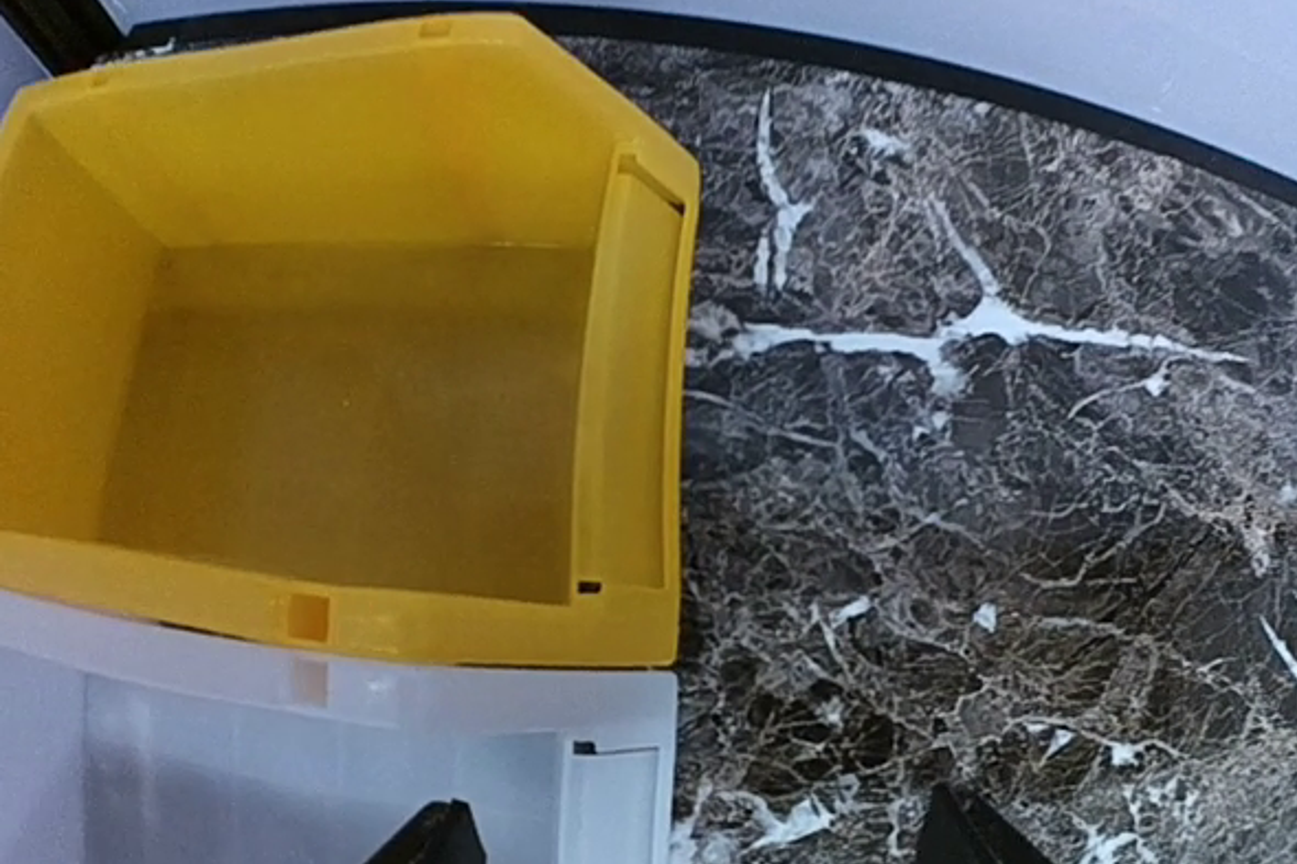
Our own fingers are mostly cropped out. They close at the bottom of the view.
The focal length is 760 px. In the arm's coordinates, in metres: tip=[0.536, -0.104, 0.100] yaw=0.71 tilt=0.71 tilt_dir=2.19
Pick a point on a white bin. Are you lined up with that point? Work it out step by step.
White bin: pixel (198, 783)
Spot straight below the gripper: (681, 783)
Error right in the picture ≈ -0.130 m
Error up in the picture ≈ -0.016 m
Picture right, in the arm's axes = (cos(yaw), sin(yaw)) = (cos(0.71), sin(0.71)) = (0.758, 0.652)
Picture up, in the arm's axes = (-sin(yaw), cos(yaw)) = (-0.652, 0.758)
Move = error right × picture right + error up × picture up = -0.130 × (0.758, 0.652) + (-0.016) × (-0.652, 0.758) = (-0.088, -0.097) m
New position = tip + move = (0.536, -0.104) + (-0.088, -0.097) = (0.448, -0.201) m
Length of the move = √((-0.088)² + (-0.097)²) = 0.131 m
Lined up (within 0.02 m)? 0.131 ≥ 0.02, so no
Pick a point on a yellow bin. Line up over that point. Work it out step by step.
Yellow bin: pixel (344, 289)
Spot straight below the gripper: (681, 783)
Error right in the picture ≈ -0.094 m
Error up in the picture ≈ 0.124 m
Picture right, in the arm's axes = (cos(yaw), sin(yaw)) = (cos(0.71), sin(0.71)) = (0.758, 0.652)
Picture up, in the arm's axes = (-sin(yaw), cos(yaw)) = (-0.652, 0.758)
Move = error right × picture right + error up × picture up = -0.094 × (0.758, 0.652) + 0.124 × (-0.652, 0.758) = (-0.152, 0.033) m
New position = tip + move = (0.536, -0.104) + (-0.152, 0.033) = (0.384, -0.071) m
Length of the move = √((-0.152)² + 0.033²) = 0.156 m
Lined up before the move (within 0.02 m)? 0.156 ≥ 0.02, so no
